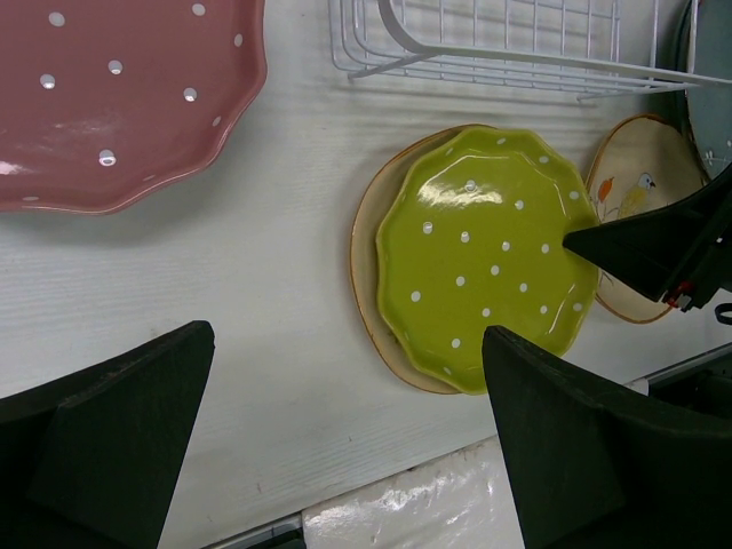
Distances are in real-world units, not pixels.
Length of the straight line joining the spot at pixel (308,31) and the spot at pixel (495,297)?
Straight line: 231 millimetres.
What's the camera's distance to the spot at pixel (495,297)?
Depth: 345 millimetres.
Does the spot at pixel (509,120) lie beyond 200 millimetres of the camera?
yes
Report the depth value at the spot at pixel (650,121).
The camera is 418 millimetres from the spot at pixel (650,121).
